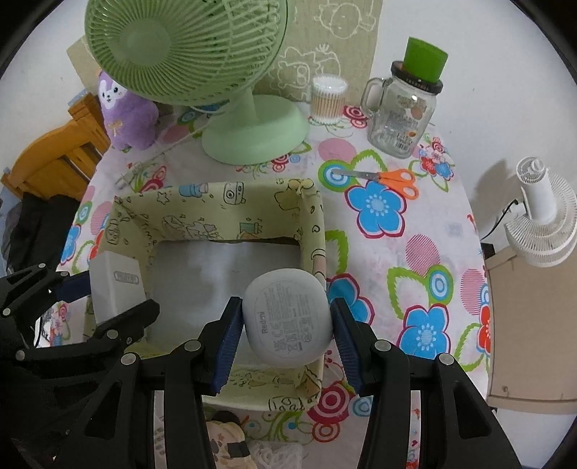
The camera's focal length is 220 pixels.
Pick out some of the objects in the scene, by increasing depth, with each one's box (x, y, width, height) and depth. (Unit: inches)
1. glass mason jar mug: [361, 61, 82, 98]; 8.2 in
2. cotton swab container: [311, 74, 37, 50]; 10.5 in
3. purple plush toy: [99, 71, 60, 79]; 10.5 in
4. orange scissors: [331, 168, 88, 32]; 11.0 in

